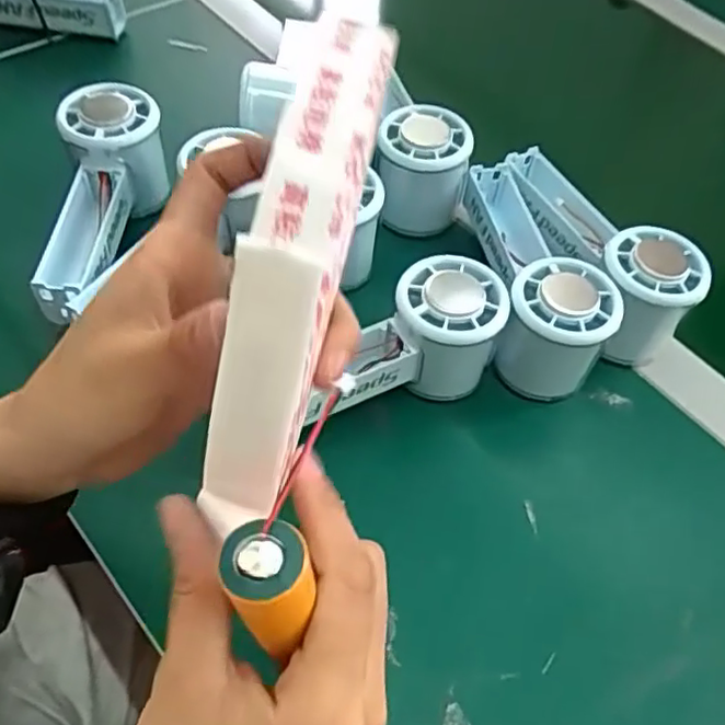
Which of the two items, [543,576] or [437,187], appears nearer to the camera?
[543,576]

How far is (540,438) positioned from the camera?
37.5 centimetres

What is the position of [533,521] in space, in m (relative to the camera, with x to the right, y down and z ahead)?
(0.088, 0.083, 0.338)

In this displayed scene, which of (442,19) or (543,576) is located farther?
(442,19)

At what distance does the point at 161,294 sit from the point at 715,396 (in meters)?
0.332

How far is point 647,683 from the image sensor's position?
11.53 inches

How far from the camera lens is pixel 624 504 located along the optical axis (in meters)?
0.347

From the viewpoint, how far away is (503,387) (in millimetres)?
389

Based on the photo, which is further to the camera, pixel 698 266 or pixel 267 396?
pixel 698 266

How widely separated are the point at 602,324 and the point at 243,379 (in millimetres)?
236

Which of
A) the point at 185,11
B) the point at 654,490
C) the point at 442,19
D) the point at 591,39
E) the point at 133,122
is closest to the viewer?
the point at 654,490

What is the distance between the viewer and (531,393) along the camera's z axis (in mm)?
382

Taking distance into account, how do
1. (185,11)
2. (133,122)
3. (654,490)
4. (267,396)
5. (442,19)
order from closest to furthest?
(267,396) → (654,490) → (133,122) → (185,11) → (442,19)

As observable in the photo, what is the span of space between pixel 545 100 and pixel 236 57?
571mm

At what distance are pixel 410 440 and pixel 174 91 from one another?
395 millimetres

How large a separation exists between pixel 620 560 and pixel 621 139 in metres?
0.862

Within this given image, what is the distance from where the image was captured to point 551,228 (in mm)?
426

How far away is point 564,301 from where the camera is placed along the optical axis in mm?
352

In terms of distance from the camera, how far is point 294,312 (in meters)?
0.151

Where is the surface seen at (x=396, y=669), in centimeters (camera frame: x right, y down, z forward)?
(1.6, 13.9, 29.0)

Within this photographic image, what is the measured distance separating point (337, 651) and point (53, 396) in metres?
0.112

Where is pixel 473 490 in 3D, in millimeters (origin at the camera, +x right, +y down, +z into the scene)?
(58, 69, 349)

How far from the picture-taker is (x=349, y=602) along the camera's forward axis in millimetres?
172
